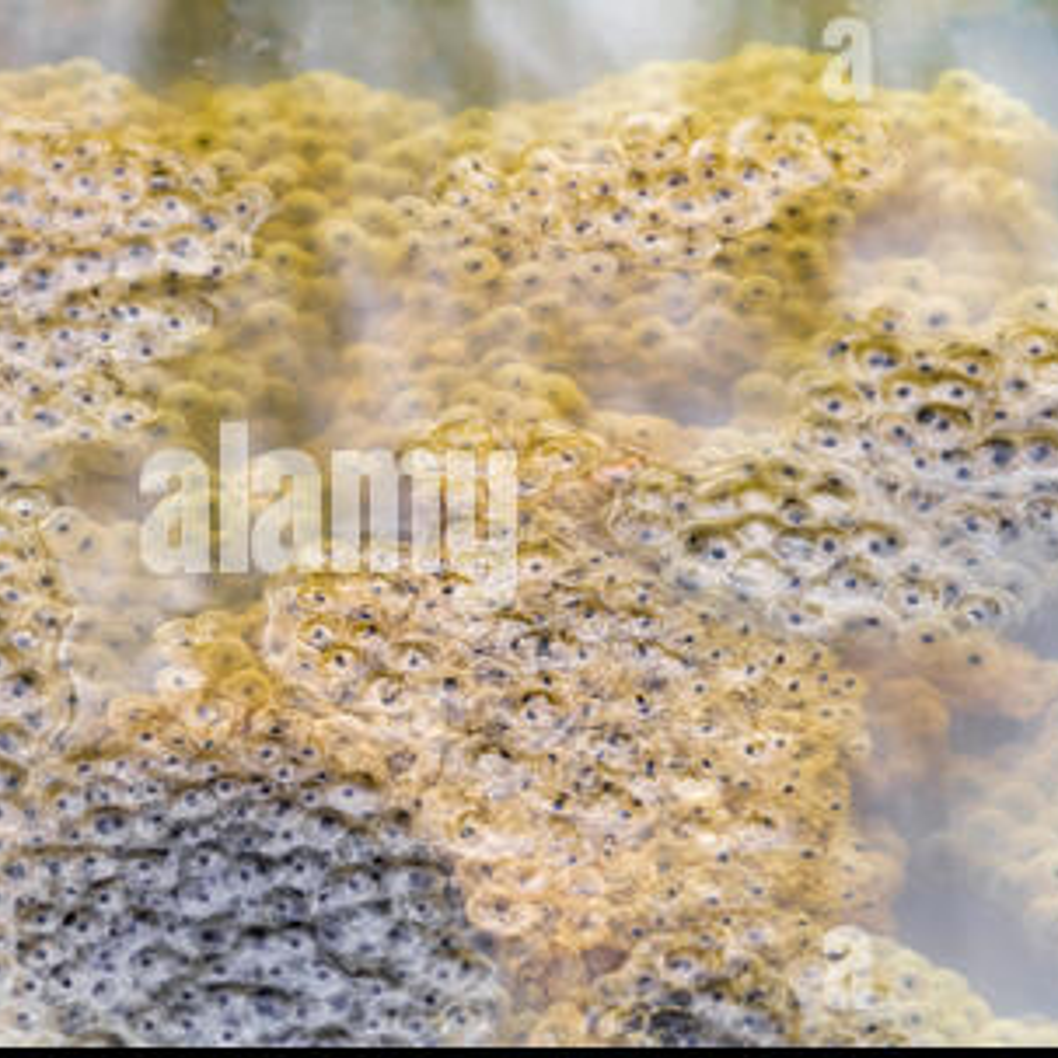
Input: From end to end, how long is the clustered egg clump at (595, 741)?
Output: 136 mm
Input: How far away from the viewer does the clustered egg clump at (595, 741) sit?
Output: 460 mm
